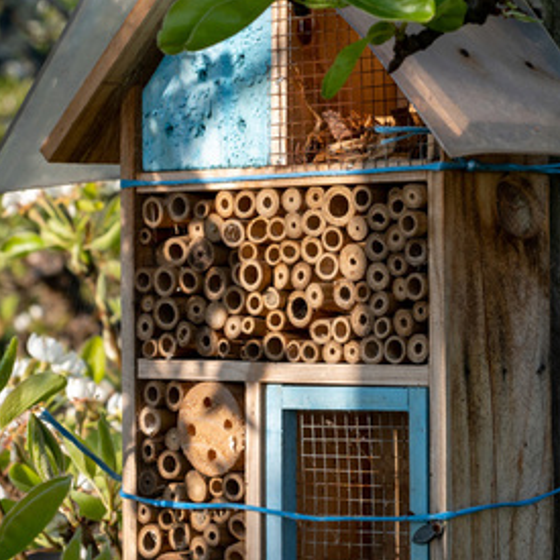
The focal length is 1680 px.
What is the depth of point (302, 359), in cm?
87.7
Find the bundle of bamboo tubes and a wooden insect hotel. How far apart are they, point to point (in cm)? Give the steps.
Bundle of bamboo tubes: at (286, 273), depth ≈ 87.8 cm
Wooden insect hotel: at (324, 316), depth ≈ 87.7 cm
Offset in the image plane ≈ 3.0 cm
Depth offset = 87.8 − 87.7 = 0.1 cm
Distance = √(offset in the image plane² + depth offset²) = √(3.0² + 0.1²) = 3.0 cm
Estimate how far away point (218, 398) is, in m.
0.900
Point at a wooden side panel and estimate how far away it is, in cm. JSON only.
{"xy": [493, 426], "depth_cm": 85.2}
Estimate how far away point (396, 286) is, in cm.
85.1
